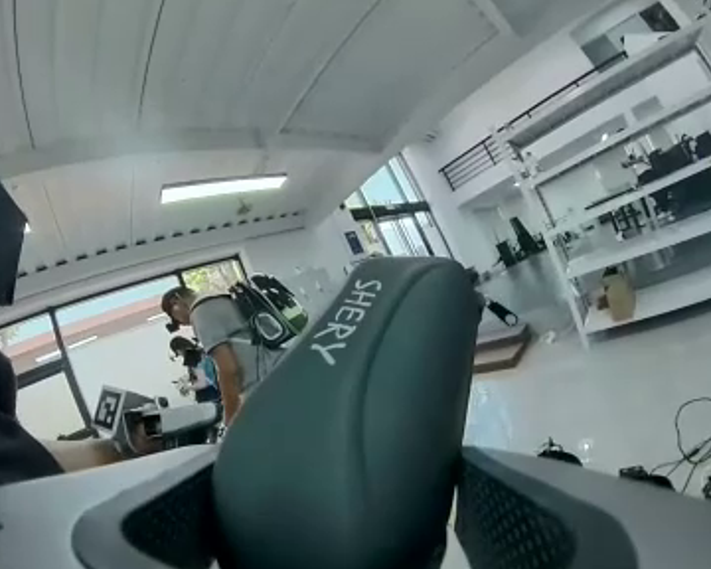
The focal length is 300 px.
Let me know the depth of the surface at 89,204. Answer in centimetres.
201.7 cm
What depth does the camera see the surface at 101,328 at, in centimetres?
285.3 cm
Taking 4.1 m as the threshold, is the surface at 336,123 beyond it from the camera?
no
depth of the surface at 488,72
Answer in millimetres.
2469 mm
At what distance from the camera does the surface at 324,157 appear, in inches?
133.8 in
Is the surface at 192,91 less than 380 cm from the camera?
yes
